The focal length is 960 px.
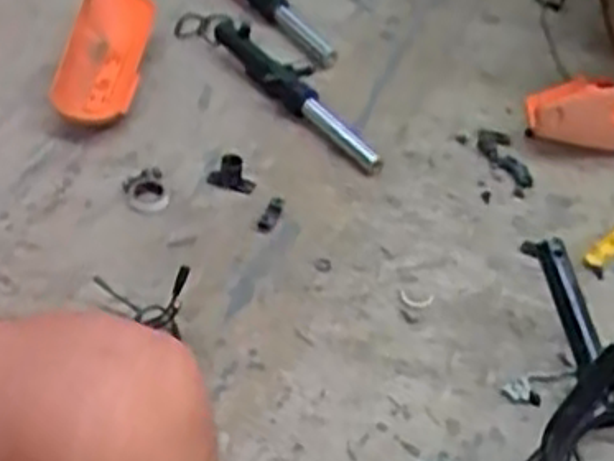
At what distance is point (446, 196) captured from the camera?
1065mm

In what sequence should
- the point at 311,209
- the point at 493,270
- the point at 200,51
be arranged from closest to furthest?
the point at 493,270, the point at 311,209, the point at 200,51

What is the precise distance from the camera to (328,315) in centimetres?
97.1

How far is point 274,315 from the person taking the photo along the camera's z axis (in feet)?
3.19

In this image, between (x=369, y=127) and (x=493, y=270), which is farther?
(x=369, y=127)

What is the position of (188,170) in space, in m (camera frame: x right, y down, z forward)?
(-0.136, -0.069, 1.104)

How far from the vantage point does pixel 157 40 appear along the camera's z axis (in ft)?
4.38

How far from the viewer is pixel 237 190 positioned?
106.7cm

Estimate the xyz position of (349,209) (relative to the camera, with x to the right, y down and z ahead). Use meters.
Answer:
(0.047, -0.023, 1.064)

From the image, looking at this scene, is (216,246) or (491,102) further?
(491,102)

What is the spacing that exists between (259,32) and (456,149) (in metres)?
0.32

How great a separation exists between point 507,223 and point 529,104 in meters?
0.14

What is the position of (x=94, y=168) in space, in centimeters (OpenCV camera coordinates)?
(-24.7, -7.2, 111.3)

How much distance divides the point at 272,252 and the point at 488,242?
8.93 inches

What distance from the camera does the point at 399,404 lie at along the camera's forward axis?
0.89 m

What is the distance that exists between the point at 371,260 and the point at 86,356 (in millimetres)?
650

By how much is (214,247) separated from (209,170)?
0.10 meters

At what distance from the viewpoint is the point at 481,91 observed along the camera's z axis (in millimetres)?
1145

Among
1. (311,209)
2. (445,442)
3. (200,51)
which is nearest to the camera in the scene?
(445,442)

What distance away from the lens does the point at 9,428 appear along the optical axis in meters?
0.38

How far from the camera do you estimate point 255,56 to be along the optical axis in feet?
3.96

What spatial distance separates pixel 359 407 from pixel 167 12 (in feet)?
2.31

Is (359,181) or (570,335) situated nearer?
(570,335)
